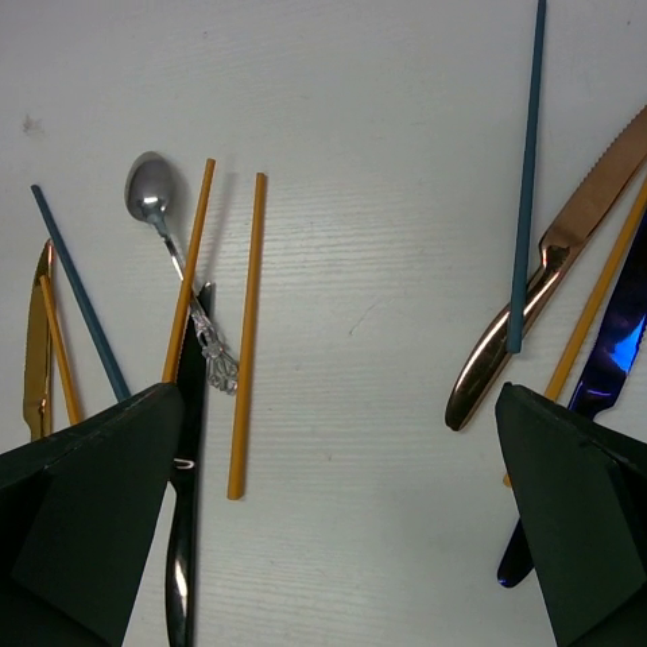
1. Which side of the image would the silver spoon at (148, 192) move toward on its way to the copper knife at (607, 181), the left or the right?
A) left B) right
B) right
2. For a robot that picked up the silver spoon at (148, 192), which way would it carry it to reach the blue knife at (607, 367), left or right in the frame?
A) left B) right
B) right
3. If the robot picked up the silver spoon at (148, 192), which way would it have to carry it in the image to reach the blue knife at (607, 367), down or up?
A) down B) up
A) down
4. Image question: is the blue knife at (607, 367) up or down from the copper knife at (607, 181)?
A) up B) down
B) down
